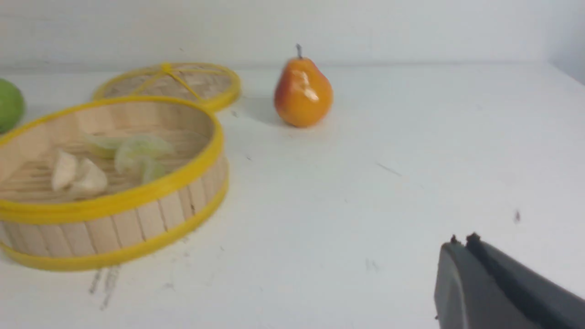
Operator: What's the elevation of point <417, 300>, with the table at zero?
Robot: 0.0 cm
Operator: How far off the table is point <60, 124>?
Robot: 5.2 cm
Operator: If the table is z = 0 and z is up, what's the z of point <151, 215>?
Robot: 3.6 cm
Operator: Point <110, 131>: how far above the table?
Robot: 2.9 cm
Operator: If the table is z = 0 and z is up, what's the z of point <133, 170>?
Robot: 2.8 cm
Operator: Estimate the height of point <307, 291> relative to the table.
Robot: 0.0 cm
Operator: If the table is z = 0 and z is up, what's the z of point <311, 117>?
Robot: 1.6 cm
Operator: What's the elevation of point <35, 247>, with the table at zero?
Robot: 2.5 cm
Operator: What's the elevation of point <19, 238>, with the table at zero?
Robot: 3.2 cm
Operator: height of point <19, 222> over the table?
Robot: 5.1 cm
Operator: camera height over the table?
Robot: 24.9 cm
